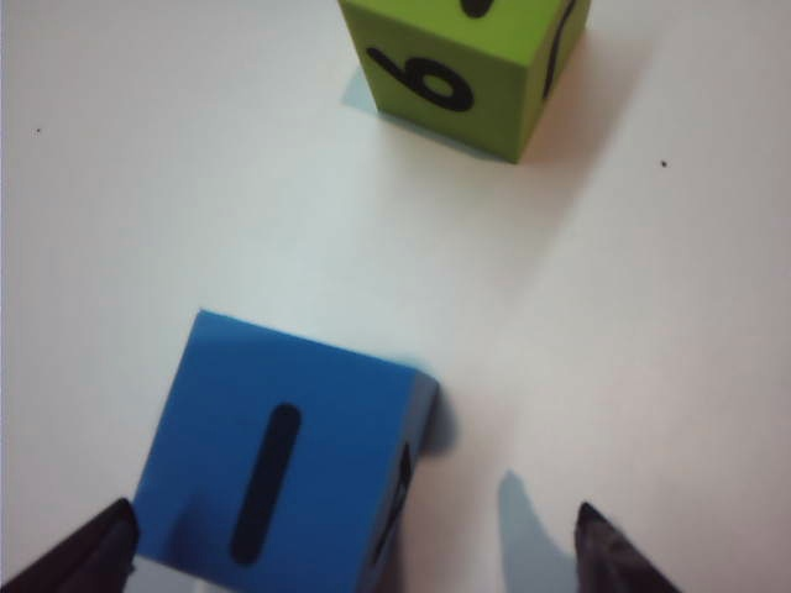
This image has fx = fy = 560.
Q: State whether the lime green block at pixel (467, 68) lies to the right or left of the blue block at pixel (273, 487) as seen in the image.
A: right
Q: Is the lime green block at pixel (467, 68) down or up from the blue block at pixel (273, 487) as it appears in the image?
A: up
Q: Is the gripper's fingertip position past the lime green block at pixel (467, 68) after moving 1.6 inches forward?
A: no
